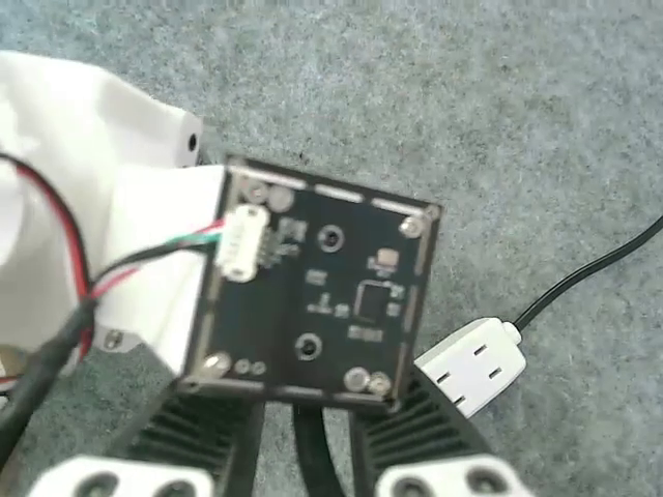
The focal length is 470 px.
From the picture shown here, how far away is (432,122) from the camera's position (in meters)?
0.250

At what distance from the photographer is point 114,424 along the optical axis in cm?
20.5

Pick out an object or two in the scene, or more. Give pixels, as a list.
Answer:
- circuit board (312, 296)

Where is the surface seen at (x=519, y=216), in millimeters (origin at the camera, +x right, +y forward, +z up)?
(101, 247, 14)

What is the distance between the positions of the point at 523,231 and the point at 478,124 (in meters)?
0.062

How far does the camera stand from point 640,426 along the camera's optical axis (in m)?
0.237

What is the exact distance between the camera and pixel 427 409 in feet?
0.297

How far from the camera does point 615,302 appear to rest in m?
0.244

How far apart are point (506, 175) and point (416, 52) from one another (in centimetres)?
8.2

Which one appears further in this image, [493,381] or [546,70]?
[546,70]

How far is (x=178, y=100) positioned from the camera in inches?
9.66

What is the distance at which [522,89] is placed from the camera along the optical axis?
0.256 m

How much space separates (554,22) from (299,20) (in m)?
0.142

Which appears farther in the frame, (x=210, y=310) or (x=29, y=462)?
(x=29, y=462)

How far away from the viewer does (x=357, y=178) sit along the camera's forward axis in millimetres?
243

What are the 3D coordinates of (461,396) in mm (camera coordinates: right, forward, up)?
(60, 209, -68)

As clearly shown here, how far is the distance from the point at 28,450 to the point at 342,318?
188mm
